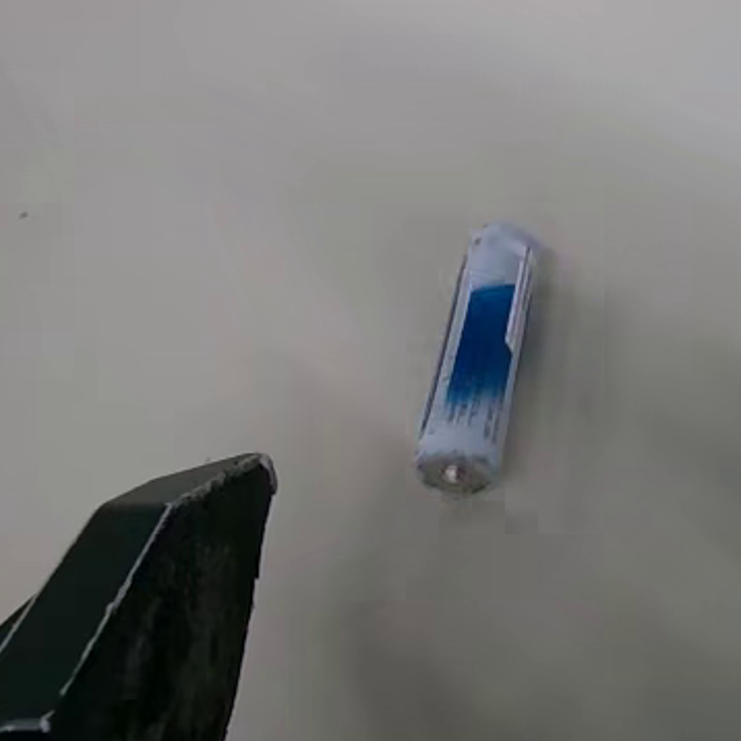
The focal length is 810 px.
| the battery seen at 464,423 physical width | 0.5 inches |
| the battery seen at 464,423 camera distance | 4.7 inches |
